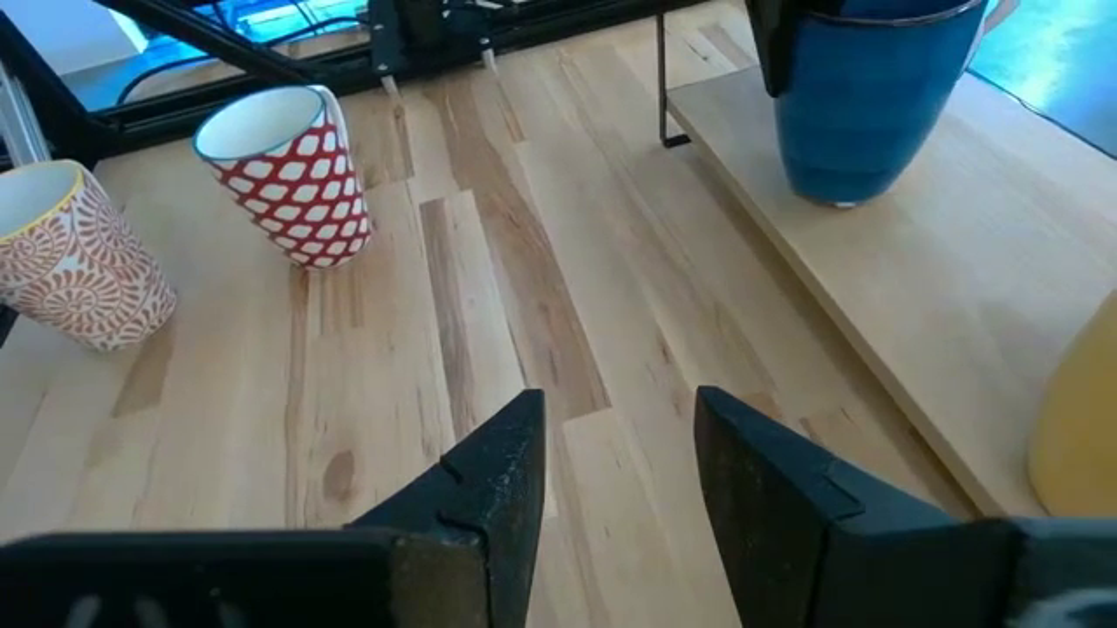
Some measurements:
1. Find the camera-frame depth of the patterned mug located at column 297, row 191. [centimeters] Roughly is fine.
Maybe 36 centimeters.
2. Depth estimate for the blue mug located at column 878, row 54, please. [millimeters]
It's 247 millimeters away.
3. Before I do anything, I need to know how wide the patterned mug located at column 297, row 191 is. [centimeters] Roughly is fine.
Looks like 8 centimeters.
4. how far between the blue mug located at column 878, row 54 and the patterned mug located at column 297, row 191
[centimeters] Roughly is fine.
approx 33 centimeters
